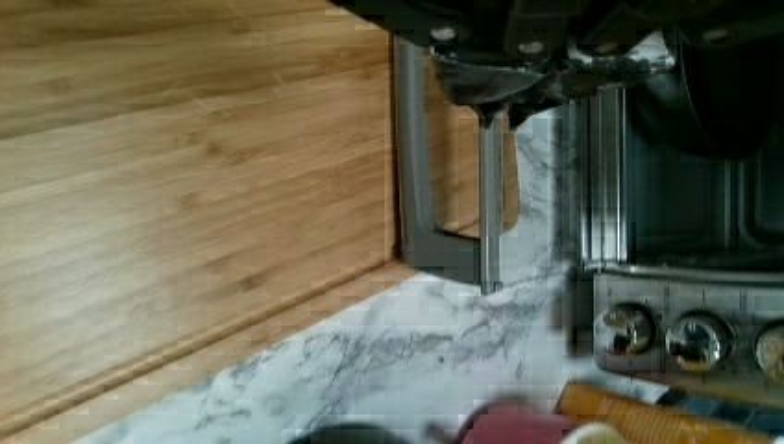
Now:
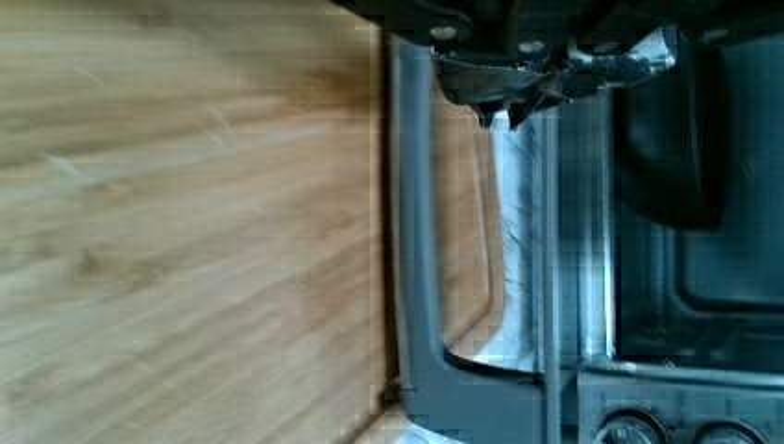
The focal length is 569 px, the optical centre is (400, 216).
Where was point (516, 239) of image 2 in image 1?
[550, 167]
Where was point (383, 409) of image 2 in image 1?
[395, 258]
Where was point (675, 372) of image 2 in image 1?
[667, 268]
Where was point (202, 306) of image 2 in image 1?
[270, 176]
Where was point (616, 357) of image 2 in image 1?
[628, 262]
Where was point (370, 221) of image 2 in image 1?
[385, 139]
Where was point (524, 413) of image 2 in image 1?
[471, 255]
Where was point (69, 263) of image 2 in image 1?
[204, 147]
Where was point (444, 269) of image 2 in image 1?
[448, 178]
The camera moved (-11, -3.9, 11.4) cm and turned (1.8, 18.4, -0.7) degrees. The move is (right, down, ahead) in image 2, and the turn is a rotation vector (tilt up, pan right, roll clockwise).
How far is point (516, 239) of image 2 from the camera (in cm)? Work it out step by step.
Same point in image 1: (550, 167)
Lens distortion: small
Corrected for the turn = (550, 167) rotated by (-1.8, -18.4, 0.7) degrees = (364, 187)
Shift in x = 364 - 516 = -152 px
Pixels from centre = 364 - 400 = -36 px
Depth = (focal length * move right - pixels from centre * move ahead) / shift = (569 * (-11) - (-36) * 11.4) / (-152) = (-6259 - (-410.4)) / (-152) = -5848.6 / (-152) = 38.5 cm
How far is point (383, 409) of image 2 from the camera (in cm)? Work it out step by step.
Same point in image 1: (395, 258)
Lens distortion: small
Corrected for the turn = (395, 258) rotated by (-1.8, -18.4, 0.7) degrees = (204, 278)
Shift in x = 204 - 383 = -179 px
Pixels from centre = 204 - 400 = -196 px
Depth = (focal length * move right - pixels from centre * move ahead) / shift = (569 * (-11) - (-196) * 11.4) / (-179) = (-6259 - (-2234.4)) / (-179) = -4024.6 / (-179) = 22.5 cm
